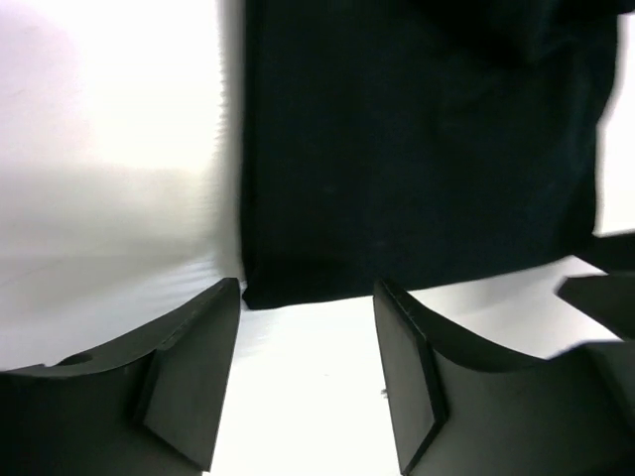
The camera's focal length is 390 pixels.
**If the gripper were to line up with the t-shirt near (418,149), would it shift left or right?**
My answer: right.

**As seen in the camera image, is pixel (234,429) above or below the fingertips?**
In the camera image, pixel (234,429) is below the fingertips.

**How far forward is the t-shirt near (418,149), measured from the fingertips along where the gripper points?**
Approx. 2.9 inches.

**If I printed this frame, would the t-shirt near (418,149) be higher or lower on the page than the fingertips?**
The t-shirt near (418,149) is higher in the frame.

